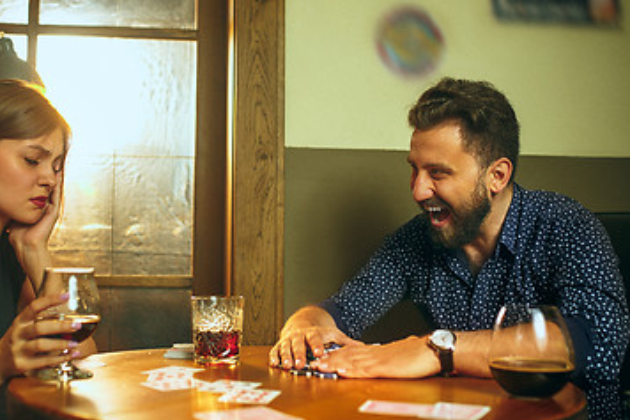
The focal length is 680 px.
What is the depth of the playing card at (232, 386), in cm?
117.8
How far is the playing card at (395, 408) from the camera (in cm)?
101.1
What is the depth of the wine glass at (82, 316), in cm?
119.3
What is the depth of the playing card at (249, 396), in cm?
109.2
